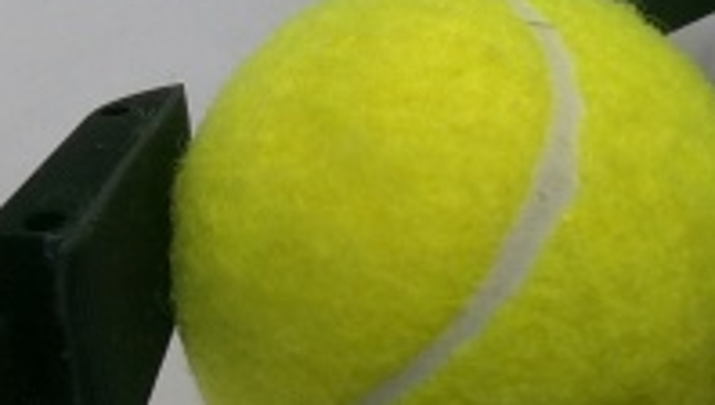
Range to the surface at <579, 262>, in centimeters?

7.1 cm.

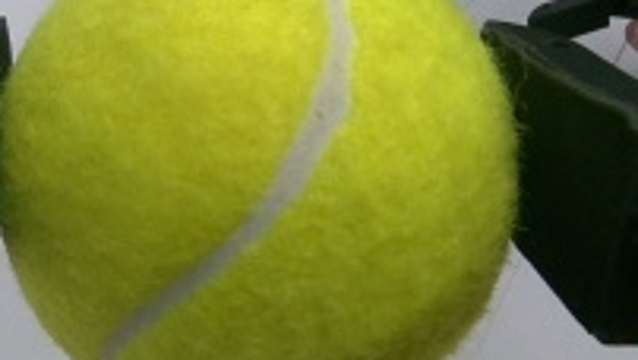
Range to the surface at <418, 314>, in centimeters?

7.9 cm.

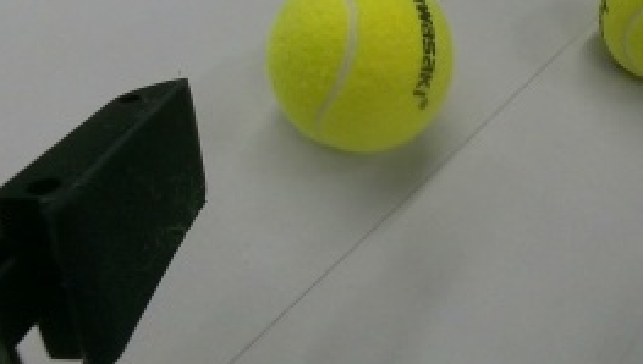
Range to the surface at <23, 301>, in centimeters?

7.0 cm.

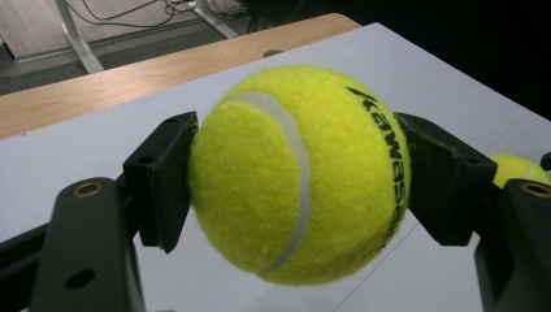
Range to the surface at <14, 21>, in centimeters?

155.4 cm.

